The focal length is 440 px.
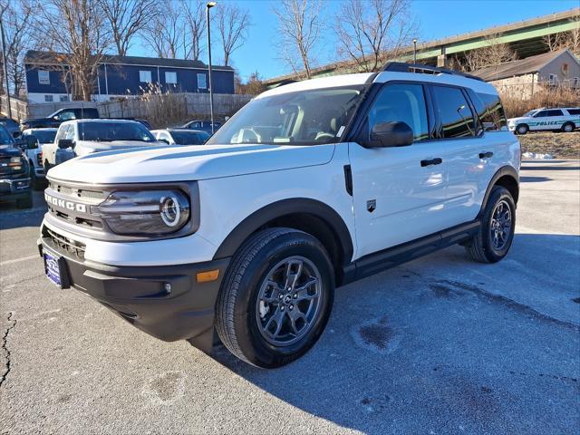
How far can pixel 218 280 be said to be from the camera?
7.89ft

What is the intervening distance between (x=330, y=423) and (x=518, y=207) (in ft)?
23.8

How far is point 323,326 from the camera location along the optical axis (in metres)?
3.03

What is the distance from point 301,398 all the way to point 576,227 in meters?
5.92

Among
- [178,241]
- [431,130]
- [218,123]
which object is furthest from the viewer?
[218,123]

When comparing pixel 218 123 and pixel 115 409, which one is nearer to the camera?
pixel 115 409

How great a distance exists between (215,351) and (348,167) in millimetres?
1562

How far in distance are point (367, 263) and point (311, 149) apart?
0.98 meters

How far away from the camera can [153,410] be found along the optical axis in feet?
7.88

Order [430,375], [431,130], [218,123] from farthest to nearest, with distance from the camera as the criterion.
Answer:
[218,123] → [431,130] → [430,375]

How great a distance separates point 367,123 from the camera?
129 inches

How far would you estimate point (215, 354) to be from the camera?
9.84 feet

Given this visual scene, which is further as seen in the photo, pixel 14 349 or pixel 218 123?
pixel 218 123

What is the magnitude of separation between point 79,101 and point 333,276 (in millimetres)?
39132

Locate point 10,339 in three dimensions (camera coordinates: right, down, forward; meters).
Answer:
(-2.03, 0.88, 3.20)

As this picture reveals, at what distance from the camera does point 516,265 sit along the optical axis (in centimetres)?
488

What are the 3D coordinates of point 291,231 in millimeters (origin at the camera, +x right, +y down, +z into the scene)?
(8, 87, 2744)

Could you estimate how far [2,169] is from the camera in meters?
7.54

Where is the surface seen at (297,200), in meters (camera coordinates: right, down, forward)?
(0.05, -0.10, 2.75)

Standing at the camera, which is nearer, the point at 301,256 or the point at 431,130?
the point at 301,256

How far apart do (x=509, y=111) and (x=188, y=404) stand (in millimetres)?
36539

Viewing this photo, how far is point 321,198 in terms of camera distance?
2.88 metres

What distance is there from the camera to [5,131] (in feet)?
28.2
